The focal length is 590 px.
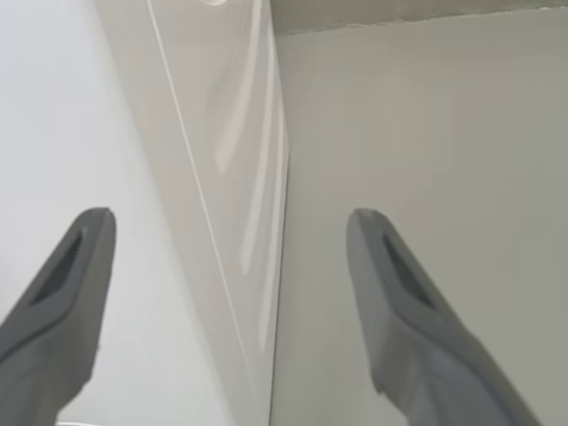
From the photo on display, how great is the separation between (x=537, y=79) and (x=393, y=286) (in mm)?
791

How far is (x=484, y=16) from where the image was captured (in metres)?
0.89

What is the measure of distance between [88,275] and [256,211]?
35.7 cm

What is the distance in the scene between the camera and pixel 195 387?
31.2 centimetres

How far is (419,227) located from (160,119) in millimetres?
437

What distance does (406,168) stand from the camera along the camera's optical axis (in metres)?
0.68

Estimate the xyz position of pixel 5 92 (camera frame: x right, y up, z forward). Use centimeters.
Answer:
(-9.4, 4.0, 18.4)

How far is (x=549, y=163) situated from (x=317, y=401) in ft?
1.23

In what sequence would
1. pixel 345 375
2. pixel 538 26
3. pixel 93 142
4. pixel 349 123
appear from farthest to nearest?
pixel 538 26 > pixel 349 123 > pixel 345 375 > pixel 93 142

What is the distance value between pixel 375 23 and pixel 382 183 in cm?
34.9

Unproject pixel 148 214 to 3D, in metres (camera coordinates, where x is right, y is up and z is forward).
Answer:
(-0.052, -0.001, 0.224)

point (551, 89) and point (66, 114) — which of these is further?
point (551, 89)

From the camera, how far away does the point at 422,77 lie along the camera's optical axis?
0.81 meters

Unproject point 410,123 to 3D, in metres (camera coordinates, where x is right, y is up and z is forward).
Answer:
(0.156, 0.113, 0.741)

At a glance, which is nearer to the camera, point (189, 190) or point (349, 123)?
point (189, 190)

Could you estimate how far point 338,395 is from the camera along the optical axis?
494 millimetres

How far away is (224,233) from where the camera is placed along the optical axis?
321 millimetres

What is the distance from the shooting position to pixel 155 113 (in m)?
0.21

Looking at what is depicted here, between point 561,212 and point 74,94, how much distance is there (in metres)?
0.55

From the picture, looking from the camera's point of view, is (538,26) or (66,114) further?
(538,26)

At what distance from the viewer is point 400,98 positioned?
0.78 m

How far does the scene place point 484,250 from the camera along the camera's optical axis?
58.5cm

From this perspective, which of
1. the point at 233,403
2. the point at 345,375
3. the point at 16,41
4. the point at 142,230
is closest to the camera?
the point at 16,41
